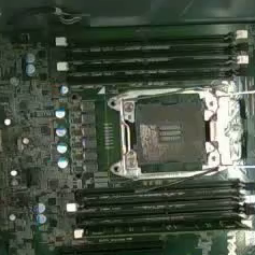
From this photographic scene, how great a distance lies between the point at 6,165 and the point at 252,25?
238 mm

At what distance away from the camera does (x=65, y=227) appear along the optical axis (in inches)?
13.93

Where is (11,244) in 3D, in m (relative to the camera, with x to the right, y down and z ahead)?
(-0.099, 0.100, 0.350)

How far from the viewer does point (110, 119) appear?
0.358 metres

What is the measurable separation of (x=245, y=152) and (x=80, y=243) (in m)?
0.161

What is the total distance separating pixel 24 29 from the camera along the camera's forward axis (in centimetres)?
34.3

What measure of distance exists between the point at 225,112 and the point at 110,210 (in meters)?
0.127

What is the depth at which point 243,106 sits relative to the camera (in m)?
0.368

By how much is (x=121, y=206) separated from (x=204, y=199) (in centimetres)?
7.2

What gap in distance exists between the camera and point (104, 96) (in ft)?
1.175

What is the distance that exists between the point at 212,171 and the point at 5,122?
0.177 m

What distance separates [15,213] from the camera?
349mm

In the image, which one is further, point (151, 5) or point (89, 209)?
point (89, 209)

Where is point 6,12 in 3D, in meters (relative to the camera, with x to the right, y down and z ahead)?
(-0.083, -0.079, 0.290)

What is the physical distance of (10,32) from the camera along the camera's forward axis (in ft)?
1.131

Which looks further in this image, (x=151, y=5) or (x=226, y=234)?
(x=226, y=234)

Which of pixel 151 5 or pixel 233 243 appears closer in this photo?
pixel 151 5

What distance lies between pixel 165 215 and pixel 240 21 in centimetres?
17.3

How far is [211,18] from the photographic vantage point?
0.353 meters

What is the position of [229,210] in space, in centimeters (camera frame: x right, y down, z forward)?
(8.6, 7.1, 36.3)

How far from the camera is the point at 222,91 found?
36.5 cm
